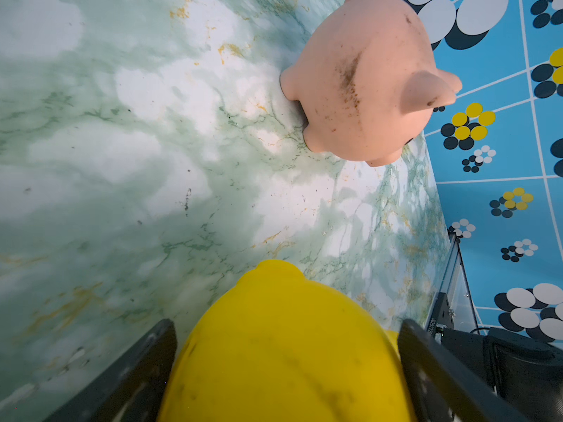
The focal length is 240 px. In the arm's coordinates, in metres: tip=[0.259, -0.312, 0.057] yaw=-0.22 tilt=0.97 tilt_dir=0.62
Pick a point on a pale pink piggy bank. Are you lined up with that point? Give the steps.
Pale pink piggy bank: pixel (365, 80)
Spot straight below the gripper: (218, 310)
Gap right in the picture ~ 0.058 m
Gap up in the picture ~ 0.128 m
Picture right, in the arm's axes = (cos(yaw), sin(yaw)) = (cos(-0.22), sin(-0.22)) = (0.976, -0.218)
Picture up, in the arm's axes = (-sin(yaw), cos(yaw)) = (0.218, 0.976)
Move = gap right * picture right + gap up * picture up = 0.058 * (0.976, -0.218) + 0.128 * (0.218, 0.976) = (0.085, 0.112) m
Goal = tip + move = (0.259, -0.312) + (0.085, 0.112) = (0.344, -0.200) m
Distance to move = sqrt(0.085**2 + 0.112**2) = 0.141 m
Lined up (within 0.02 m)? 0.141 >= 0.02, so no
